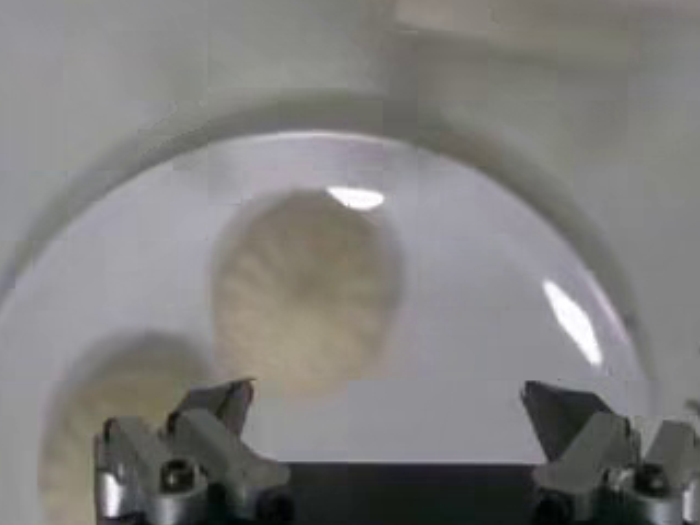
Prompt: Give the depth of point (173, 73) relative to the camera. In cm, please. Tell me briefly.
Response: From the lens, point (173, 73) is about 32.1 cm away.

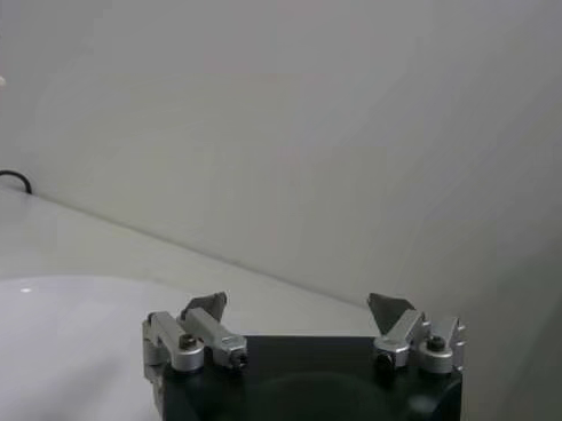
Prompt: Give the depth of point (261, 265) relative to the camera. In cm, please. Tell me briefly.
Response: From the lens, point (261, 265) is about 56.6 cm away.

